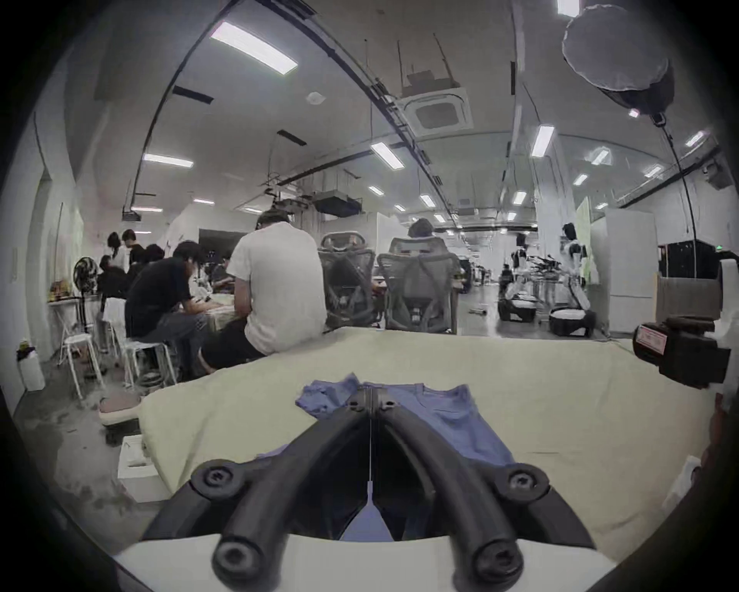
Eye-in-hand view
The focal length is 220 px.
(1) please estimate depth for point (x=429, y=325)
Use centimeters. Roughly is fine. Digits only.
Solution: 147
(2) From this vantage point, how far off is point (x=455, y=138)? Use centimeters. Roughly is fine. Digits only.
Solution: 511
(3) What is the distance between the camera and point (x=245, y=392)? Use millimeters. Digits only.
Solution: 529
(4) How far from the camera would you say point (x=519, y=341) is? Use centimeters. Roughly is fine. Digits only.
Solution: 89
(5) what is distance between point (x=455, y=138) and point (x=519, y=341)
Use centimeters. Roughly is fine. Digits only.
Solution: 673
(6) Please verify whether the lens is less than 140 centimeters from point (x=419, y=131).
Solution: no
